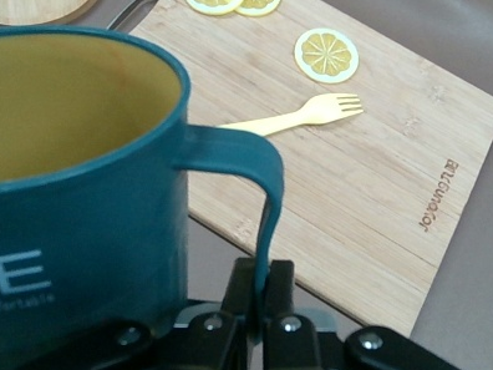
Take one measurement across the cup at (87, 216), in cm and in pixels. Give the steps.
Physical size ~ 7.2 cm
Edges: (87, 29), (87, 328)
Size in pixels = 328 - 29 = 299 px
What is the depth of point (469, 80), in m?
0.47
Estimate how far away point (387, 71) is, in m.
0.45
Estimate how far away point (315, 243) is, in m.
0.37
